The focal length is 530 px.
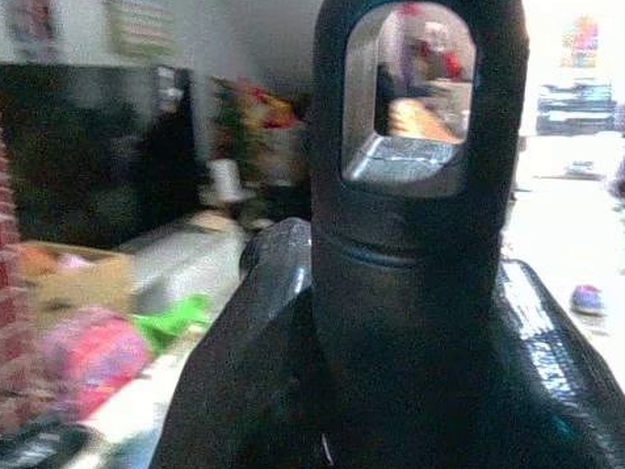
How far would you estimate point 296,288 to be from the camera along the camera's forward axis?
0.07 meters

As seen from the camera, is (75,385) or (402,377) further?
(75,385)

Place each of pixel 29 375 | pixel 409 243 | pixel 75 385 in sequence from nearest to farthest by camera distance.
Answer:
pixel 409 243 < pixel 29 375 < pixel 75 385

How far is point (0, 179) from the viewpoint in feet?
2.33

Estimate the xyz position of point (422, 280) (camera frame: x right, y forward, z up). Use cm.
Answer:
(1.2, 5.9, -0.5)

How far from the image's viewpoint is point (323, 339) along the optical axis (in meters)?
0.07

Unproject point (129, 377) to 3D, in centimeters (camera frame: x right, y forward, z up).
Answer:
(-35.6, 106.8, -27.8)

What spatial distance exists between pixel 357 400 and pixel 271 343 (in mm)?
13

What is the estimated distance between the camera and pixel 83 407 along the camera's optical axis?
3.227ft

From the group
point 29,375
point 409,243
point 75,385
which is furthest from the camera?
point 75,385

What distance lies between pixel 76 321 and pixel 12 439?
30.82 inches

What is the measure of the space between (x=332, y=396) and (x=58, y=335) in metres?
1.06

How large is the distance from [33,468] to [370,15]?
341 mm

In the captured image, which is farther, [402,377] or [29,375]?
[29,375]

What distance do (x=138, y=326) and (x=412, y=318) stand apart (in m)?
1.21

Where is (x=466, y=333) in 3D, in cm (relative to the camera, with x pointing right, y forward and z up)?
(1.8, 6.1, -1.1)

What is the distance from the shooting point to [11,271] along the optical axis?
734 mm

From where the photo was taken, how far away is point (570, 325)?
0.07 m

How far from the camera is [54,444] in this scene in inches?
13.11

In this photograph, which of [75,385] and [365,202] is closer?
[365,202]

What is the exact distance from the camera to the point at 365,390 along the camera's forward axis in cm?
6.5

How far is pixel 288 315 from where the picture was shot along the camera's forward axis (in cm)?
6.8
